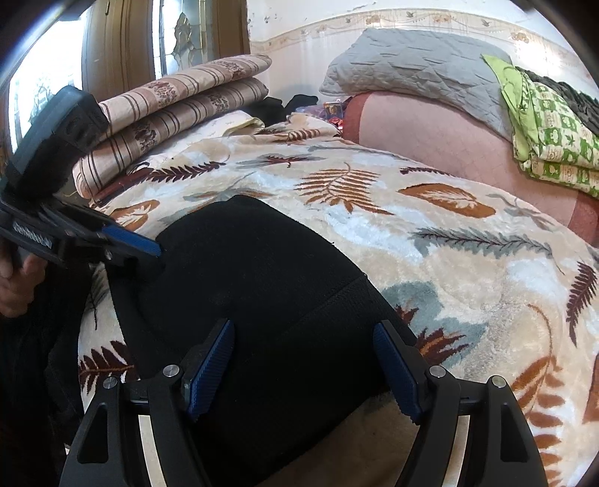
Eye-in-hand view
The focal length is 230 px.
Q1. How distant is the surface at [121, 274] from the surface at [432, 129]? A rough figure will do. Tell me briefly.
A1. I'd say 0.65 m.

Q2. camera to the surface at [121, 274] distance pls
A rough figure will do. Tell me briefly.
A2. The depth is 0.16 m.

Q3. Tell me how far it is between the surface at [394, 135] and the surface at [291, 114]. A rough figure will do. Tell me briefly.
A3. Around 0.41 m.

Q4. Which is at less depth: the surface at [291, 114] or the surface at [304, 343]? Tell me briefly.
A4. The nearer one is the surface at [304, 343].

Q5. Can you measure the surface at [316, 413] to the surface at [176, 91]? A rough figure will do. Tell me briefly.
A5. Approximately 0.72 m.

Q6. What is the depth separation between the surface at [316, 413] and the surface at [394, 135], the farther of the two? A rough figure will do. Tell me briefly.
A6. 0.41 m behind.

